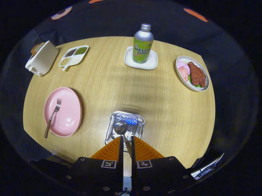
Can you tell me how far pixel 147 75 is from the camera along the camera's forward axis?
1.046ft

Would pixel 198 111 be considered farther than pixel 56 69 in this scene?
No

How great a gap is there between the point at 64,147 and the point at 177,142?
462 millimetres

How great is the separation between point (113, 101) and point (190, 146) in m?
0.366

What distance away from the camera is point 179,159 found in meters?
0.230

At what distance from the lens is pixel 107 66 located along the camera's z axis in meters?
0.329

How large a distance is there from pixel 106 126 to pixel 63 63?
0.414m

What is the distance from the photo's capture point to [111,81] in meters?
0.311

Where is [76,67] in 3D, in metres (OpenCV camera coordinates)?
(-0.244, -0.166, 0.331)

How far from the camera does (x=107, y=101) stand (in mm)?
292

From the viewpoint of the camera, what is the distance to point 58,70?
327 mm

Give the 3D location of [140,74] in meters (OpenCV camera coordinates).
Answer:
(0.037, -0.100, 0.320)

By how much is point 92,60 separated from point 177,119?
1.442 ft

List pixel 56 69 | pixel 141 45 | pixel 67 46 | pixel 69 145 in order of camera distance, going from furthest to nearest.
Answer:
pixel 67 46 → pixel 56 69 → pixel 69 145 → pixel 141 45

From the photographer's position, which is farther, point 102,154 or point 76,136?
point 76,136

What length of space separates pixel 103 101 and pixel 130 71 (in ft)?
0.521

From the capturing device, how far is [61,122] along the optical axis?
26.0 centimetres

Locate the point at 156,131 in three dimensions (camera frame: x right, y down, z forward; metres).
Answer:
(0.085, 0.124, 0.266)

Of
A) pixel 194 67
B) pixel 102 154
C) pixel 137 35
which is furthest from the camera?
pixel 194 67

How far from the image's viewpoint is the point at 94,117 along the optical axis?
0.909ft

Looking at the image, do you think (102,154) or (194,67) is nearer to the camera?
(102,154)

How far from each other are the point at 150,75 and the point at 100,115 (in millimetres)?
242

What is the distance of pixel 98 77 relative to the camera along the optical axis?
0.316 m
